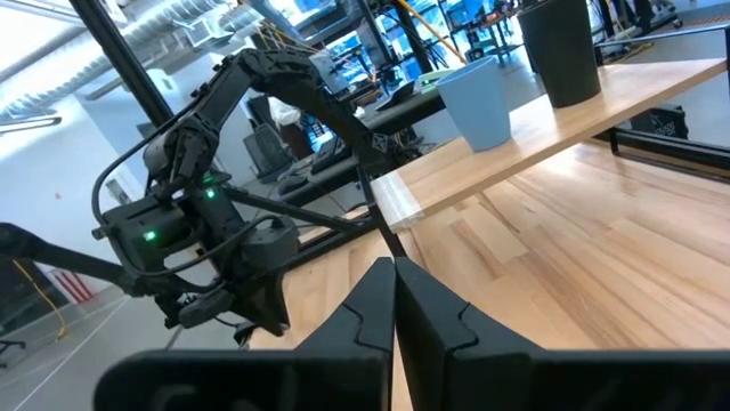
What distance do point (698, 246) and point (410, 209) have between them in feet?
0.99

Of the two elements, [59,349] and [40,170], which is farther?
[40,170]

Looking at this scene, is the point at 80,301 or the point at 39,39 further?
the point at 80,301

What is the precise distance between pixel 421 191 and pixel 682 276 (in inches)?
10.95

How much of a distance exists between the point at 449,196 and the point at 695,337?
0.24 metres

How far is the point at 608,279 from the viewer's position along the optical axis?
1.299 feet

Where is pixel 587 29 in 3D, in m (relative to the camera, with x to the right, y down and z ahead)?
(0.274, -0.214, 0.440)

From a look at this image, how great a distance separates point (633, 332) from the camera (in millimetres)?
328

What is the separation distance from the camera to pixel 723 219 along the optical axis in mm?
395

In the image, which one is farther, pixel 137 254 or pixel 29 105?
pixel 29 105

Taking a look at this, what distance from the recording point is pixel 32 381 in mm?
3180

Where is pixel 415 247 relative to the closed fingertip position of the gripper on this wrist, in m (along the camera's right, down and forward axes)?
(0.088, 0.054, 0.558)

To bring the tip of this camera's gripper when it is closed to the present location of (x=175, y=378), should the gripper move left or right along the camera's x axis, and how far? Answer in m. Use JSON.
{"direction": "left", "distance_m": 0.028}

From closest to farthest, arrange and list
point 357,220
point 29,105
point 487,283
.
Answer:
point 487,283 → point 357,220 → point 29,105

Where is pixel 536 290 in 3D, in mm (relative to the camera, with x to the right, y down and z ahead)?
(206, 98, 430)

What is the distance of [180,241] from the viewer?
1.335 feet

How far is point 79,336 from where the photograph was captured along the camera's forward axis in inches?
146.81

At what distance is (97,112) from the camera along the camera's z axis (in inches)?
166.61

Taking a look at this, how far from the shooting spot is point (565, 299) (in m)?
0.40

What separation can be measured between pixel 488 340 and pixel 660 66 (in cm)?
57.3

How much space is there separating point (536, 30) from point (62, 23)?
4.43 meters

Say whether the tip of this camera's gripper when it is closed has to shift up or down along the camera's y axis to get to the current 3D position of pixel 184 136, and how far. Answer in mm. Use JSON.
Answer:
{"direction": "up", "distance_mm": 98}

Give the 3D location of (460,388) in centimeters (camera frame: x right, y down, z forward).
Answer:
(1.5, 2.8, 5.6)

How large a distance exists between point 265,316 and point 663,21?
14.026ft

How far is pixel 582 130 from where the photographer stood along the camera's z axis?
0.41m

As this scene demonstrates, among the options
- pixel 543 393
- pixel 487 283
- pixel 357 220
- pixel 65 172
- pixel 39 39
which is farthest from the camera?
pixel 65 172

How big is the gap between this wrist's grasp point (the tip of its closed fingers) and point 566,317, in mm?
348
